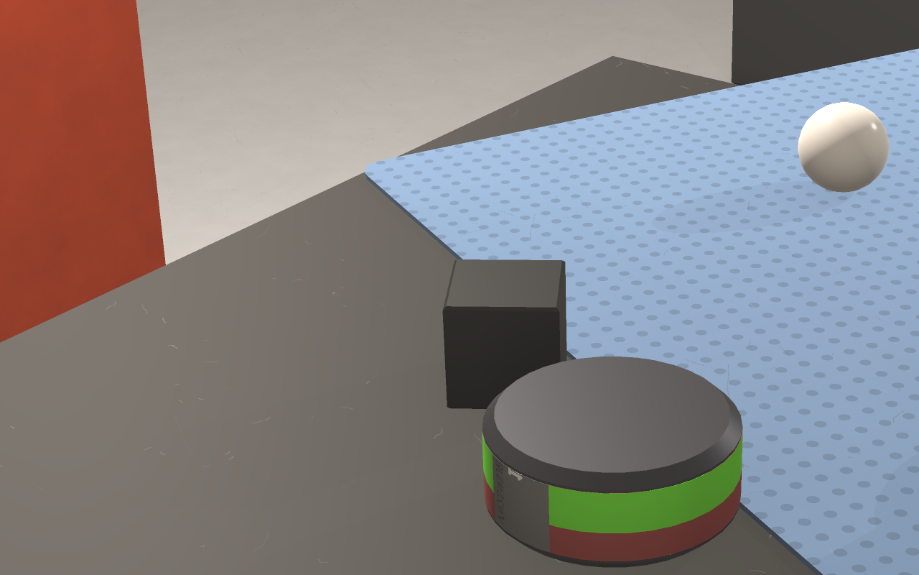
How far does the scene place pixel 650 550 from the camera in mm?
628

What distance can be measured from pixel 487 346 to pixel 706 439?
11.3cm

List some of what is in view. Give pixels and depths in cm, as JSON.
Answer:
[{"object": "cube", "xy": [501, 325], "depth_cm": 71.7}, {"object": "can", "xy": [612, 461], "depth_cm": 62.5}]

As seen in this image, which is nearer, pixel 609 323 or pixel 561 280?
pixel 561 280

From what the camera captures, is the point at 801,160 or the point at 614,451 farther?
the point at 801,160

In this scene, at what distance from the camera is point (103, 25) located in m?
1.920

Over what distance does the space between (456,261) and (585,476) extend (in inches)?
6.05

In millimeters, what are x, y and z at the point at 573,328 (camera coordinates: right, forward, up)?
(45, 785, -16)

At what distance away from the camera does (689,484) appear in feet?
2.044

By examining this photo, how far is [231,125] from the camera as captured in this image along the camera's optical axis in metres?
3.206

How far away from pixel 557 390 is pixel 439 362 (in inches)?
4.28

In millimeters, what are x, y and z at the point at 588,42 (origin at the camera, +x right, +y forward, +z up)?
(226, 3504, 428)

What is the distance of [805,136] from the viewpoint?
2.895ft

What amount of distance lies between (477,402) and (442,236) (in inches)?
5.98

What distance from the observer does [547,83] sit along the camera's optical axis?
3328 mm

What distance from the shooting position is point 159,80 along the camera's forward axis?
11.188 feet

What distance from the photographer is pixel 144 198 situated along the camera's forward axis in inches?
79.53

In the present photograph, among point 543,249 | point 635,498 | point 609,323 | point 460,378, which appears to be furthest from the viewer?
point 543,249
